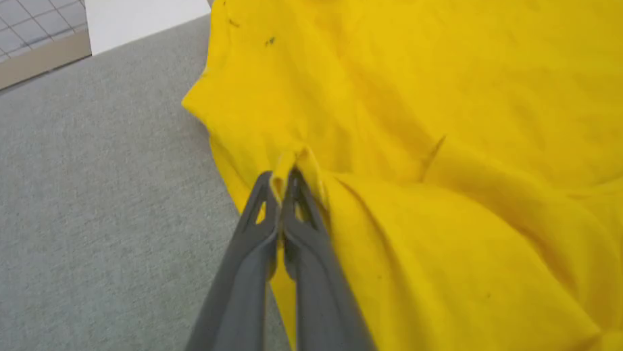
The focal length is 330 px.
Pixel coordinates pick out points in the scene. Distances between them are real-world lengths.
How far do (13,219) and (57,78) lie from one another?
0.117m

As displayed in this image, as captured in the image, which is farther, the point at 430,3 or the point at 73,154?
the point at 430,3

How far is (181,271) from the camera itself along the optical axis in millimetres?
157

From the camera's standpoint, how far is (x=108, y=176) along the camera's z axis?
180mm

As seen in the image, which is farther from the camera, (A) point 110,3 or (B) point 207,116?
(A) point 110,3

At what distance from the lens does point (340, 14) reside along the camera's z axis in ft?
0.663

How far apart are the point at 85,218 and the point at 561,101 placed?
263 mm

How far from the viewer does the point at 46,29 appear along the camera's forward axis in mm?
593

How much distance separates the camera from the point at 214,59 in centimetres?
19.8

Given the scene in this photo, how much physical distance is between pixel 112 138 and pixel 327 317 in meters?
0.187

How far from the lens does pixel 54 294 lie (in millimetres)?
155

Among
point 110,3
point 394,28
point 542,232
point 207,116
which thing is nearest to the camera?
point 542,232

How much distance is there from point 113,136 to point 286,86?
0.113 m

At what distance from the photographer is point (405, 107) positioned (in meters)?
0.177

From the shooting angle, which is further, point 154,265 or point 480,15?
point 480,15

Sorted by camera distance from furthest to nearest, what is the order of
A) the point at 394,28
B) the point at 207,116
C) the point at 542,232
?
the point at 394,28, the point at 207,116, the point at 542,232

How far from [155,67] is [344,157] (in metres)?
0.153

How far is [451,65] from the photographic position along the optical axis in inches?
7.77

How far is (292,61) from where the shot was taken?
0.188m

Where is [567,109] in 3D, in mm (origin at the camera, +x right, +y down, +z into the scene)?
(131, -34, 181)

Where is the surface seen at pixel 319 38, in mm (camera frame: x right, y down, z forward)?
(5, -80, 190)

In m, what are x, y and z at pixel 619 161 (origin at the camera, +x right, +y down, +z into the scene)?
(0.144, -0.007, 0.168)

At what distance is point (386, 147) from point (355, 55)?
5.9cm
